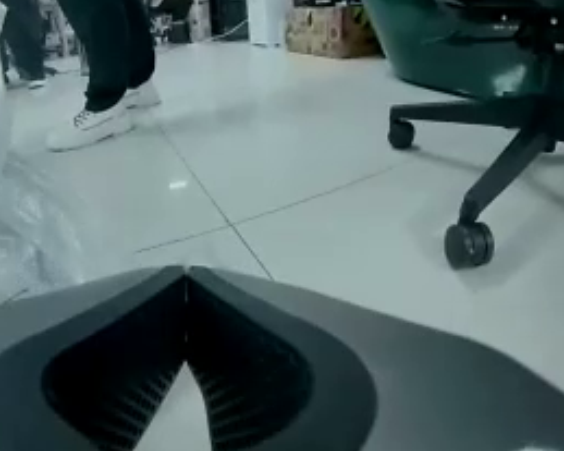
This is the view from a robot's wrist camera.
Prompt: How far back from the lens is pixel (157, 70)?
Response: 1778mm

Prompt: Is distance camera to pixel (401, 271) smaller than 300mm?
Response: no

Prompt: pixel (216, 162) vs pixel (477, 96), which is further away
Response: pixel (477, 96)

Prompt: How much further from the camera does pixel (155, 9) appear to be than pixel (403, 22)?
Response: 1904mm

